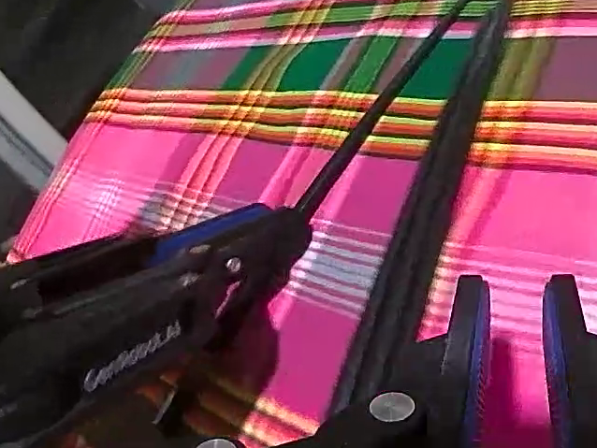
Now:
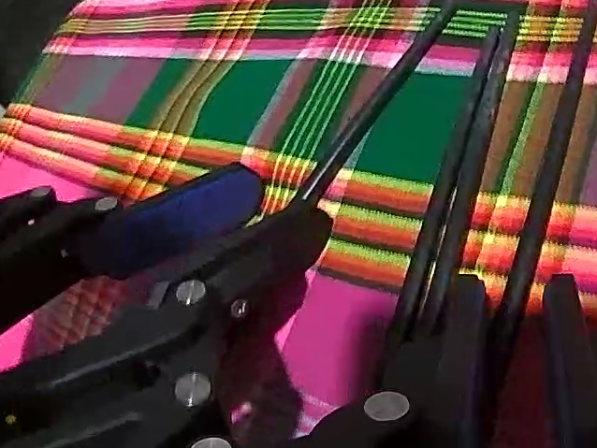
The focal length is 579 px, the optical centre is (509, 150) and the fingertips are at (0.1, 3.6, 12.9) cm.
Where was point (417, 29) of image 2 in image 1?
[440, 13]
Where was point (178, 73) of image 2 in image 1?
[262, 54]
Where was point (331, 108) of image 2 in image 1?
[379, 65]
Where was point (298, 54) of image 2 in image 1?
[355, 34]
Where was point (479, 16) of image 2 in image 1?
[480, 3]
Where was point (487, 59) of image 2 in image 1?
[485, 25]
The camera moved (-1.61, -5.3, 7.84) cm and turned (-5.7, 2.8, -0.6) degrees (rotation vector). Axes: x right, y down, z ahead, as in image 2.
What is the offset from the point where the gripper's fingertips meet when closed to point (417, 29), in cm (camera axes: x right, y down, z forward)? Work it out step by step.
Match in image 1: (440, 13)
Lens distortion: small
Without the rotation = (440, 13) rotated by (5.7, -2.8, 0.6) degrees = (410, -52)
Shift in y = -52 − 29 = -81 px
Pixels from centre = -52 − 150 = -202 px
Depth = (focal length × move down − pixels from centre × move ahead) ÷ shift = (579 × (-5.3) − (-202) × 7.84) ÷ (-81) = (-3068.7 − (-1583.68)) ÷ (-81) = -1485.02 ÷ (-81) = 18.3 cm
Right of the camera = (x − centre x) × depth ÷ focal length = (417 − 509) × 18.3 ÷ 579 = -2.9 cm
Down from the camera = (y − centre y) × depth ÷ focal length = (29 − 150) × 18.3 ÷ 579 = -3.8 cm
Offset = (right, down, depth) − fingertips = (-2.9, -3.8, 18.3) − (0.1, 3.6, 12.9) = (-3.0, -7.4, 5.4) cm
Between the fingers? no
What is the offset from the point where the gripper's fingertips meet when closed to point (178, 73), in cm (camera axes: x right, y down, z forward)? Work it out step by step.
Match in image 1: (262, 54)
Lens distortion: noticeable, but triangulation still works here
Without the rotation = (262, 54) rotated by (5.7, -2.8, 0.6) degrees = (223, -12)
Shift in y = -12 − 73 = -85 px
Pixels from centre = -12 − 150 = -162 px
Depth = (focal length × move down − pixels from centre × move ahead) ÷ shift = (579 × (-5.3) − (-162) × 7.84) ÷ (-85) = (-3068.7 − (-1270.08)) ÷ (-85) = -1798.62 ÷ (-85) = 21.2 cm
Right of the camera ≈ -13.9 cm
Down from the camera ≈ -3.2 cm
Offset = (right, down, depth) − fingertips = (-13.9, -3.2, 21.2) − (0.1, 3.6, 12.9) = (-14.0, -6.8, 8.3) cm
Between the fingers? no
